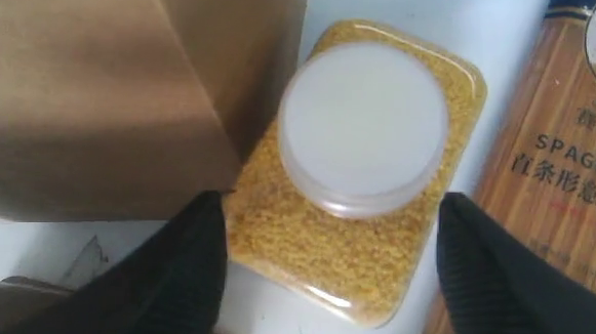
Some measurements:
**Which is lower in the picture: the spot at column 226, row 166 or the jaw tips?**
The jaw tips

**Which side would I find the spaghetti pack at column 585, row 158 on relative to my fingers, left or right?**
Right

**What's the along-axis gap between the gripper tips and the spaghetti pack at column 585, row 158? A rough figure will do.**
Approx. 4 in

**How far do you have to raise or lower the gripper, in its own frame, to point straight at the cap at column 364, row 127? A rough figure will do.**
1 in up

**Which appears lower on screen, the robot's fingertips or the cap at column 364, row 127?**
The robot's fingertips

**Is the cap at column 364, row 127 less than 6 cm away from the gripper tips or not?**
Yes

